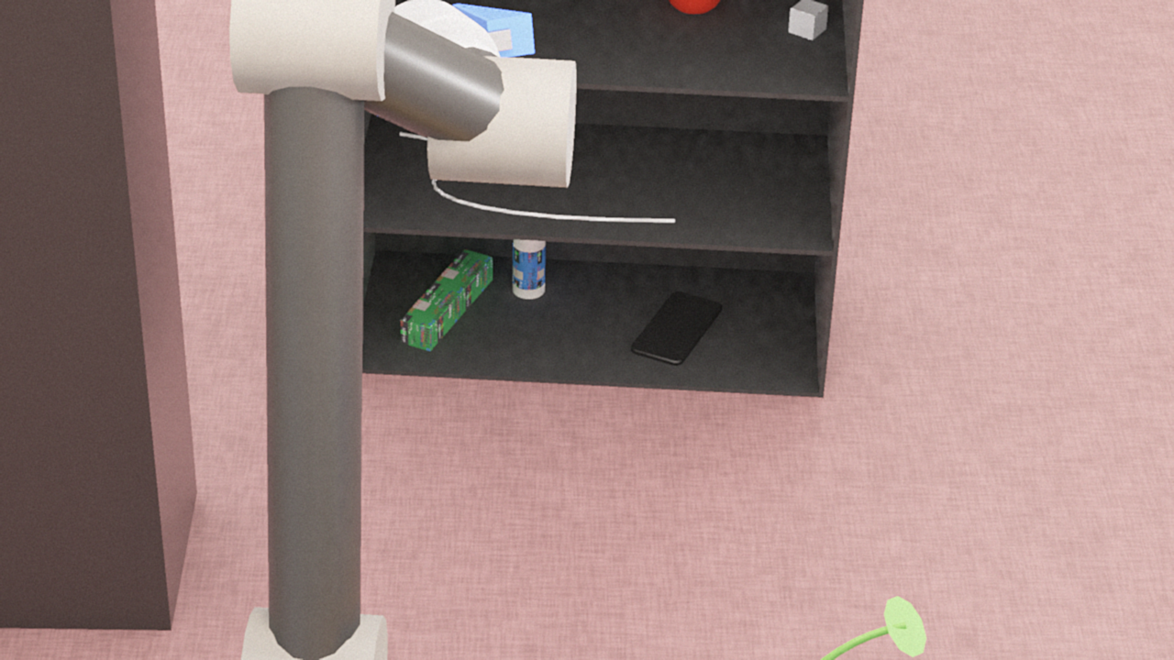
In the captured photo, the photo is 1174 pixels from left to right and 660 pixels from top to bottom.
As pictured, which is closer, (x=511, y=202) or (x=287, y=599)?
(x=287, y=599)

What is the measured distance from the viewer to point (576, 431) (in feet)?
10.833

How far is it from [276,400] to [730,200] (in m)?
1.926

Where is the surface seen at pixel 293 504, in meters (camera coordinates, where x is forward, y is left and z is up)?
(1.473, 0.174, -0.104)

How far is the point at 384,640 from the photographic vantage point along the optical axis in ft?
5.128

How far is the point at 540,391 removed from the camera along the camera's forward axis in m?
3.371

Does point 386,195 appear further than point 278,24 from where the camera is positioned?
Yes

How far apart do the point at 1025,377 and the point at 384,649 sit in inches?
78.91

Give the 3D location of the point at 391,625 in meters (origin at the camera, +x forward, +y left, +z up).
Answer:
(2.984, 0.235, -0.356)

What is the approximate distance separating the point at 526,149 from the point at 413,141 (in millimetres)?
2011

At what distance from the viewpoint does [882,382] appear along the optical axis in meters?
3.407

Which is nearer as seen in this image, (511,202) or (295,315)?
(295,315)

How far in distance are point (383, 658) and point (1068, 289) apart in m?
2.218

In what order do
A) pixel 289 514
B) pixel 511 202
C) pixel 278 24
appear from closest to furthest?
pixel 278 24 → pixel 289 514 → pixel 511 202

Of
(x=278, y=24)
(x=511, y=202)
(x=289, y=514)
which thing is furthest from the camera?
(x=511, y=202)

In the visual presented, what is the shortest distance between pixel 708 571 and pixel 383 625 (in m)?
1.555

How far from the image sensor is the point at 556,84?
1438 millimetres

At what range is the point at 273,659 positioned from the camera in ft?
4.962

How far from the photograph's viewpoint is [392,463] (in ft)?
10.619

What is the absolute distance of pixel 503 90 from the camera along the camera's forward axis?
1.436m

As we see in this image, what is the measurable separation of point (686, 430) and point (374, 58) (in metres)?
1.990

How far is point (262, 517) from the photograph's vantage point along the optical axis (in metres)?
3.141

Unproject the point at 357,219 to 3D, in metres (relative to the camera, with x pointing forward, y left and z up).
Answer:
(1.420, 0.131, 0.063)
